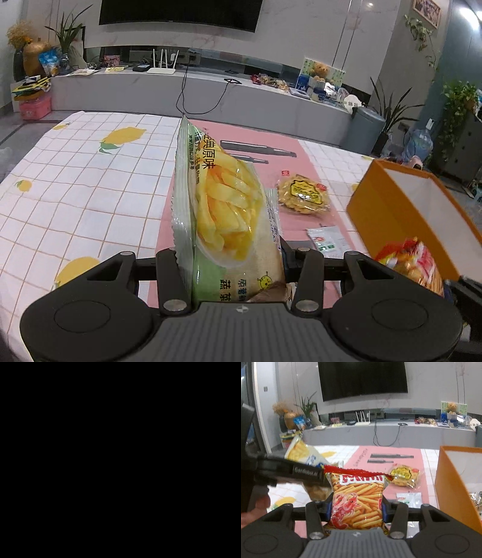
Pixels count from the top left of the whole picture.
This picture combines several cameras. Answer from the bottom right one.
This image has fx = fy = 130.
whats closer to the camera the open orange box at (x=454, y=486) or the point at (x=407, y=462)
The open orange box at (x=454, y=486)

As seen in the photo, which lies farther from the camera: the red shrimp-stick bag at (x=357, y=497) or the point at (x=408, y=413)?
The point at (x=408, y=413)

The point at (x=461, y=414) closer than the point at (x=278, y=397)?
Yes

